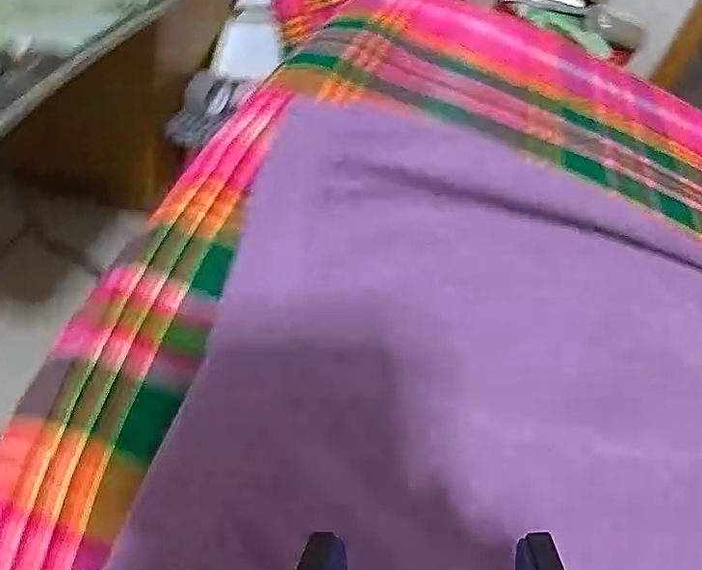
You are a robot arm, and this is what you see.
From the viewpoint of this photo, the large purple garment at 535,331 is 24.2 centimetres away.
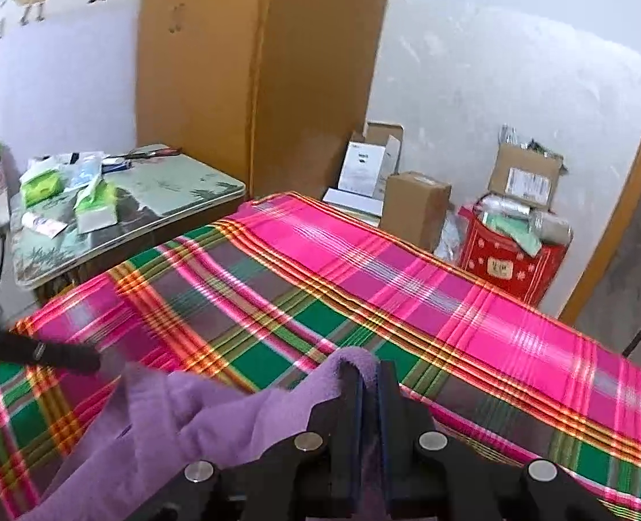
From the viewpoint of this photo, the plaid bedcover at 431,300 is 35.4 centimetres away.
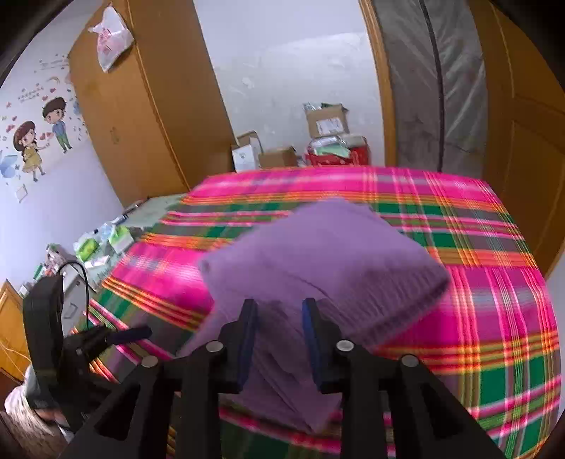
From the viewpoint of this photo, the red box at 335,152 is 92.4 centimetres away.
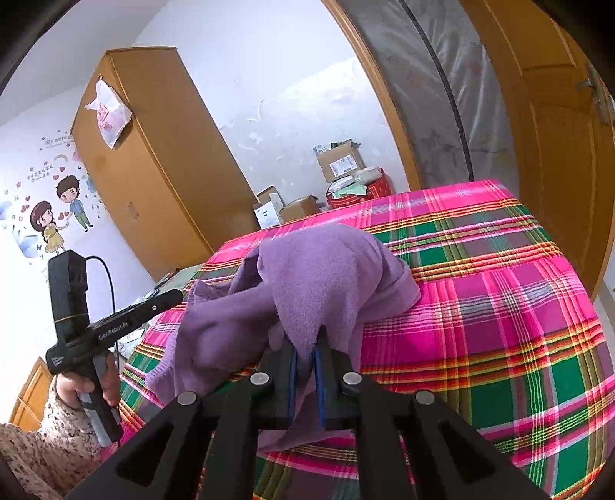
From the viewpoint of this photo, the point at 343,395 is 7.3 centimetres away.
